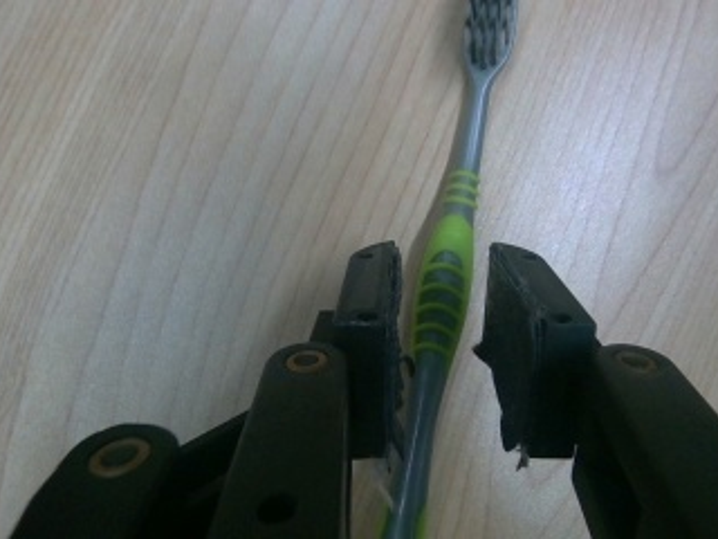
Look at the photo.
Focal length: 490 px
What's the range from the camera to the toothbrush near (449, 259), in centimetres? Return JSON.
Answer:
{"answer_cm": 11.3}
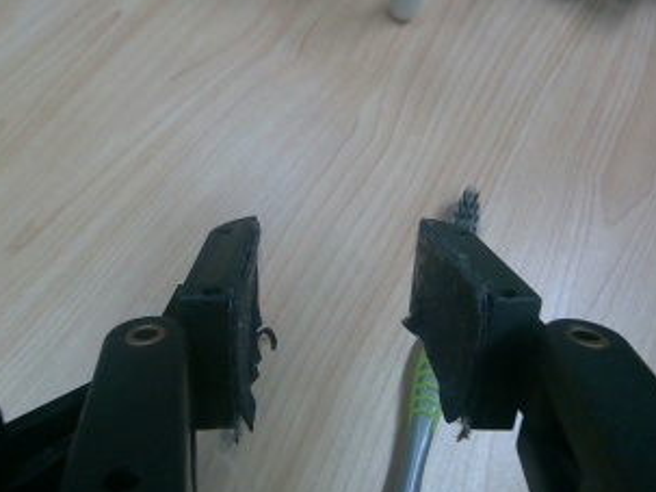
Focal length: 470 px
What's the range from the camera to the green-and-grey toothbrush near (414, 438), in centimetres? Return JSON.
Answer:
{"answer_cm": 17.5}
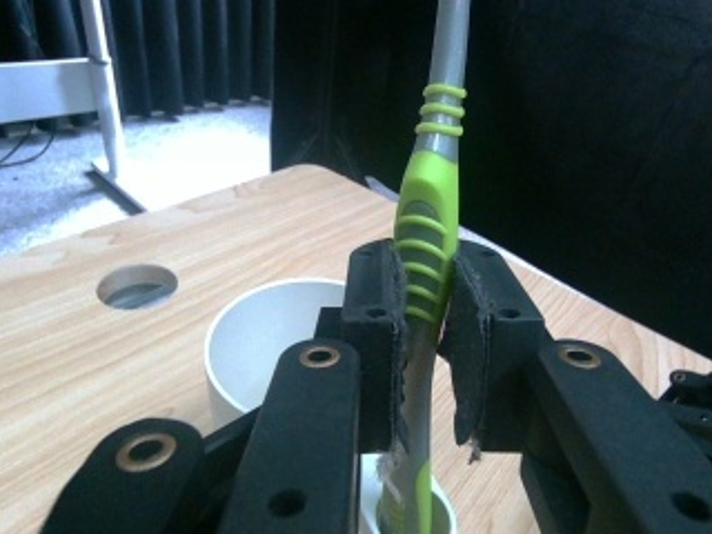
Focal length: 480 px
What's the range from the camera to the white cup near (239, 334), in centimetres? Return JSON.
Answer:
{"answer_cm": 18.9}
